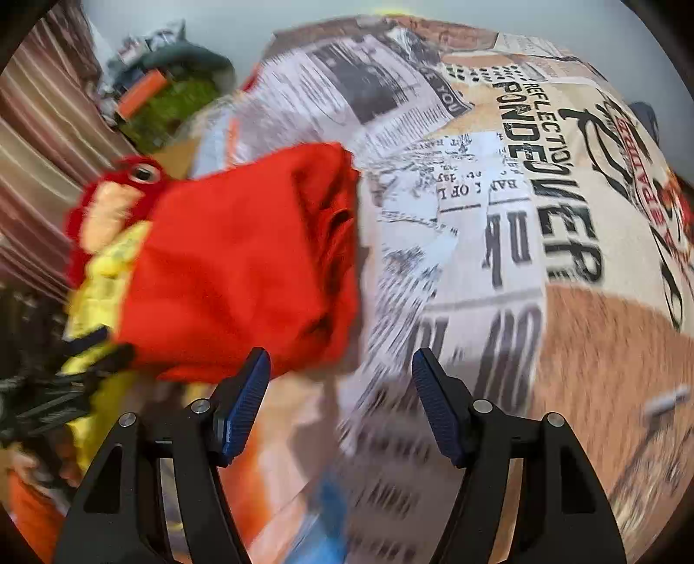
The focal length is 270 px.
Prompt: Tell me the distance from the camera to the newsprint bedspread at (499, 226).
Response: ~14.3 centimeters.

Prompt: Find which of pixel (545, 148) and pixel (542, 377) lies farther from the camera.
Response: Pixel (545, 148).

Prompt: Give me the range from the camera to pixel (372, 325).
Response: ~16.5 centimeters.

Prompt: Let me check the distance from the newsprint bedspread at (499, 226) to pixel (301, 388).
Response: ~16.8 centimeters.

